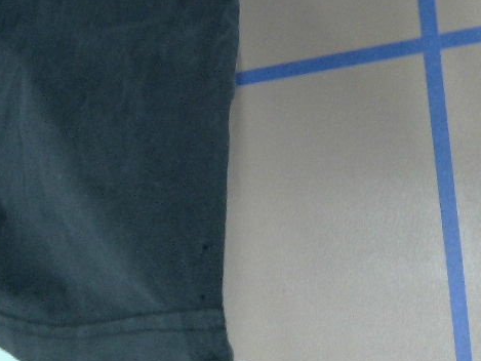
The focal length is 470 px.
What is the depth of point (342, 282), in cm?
33.3
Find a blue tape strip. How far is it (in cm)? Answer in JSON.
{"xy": [407, 47], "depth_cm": 30.1}
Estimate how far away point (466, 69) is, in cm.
29.4
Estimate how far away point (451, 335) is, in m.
0.32
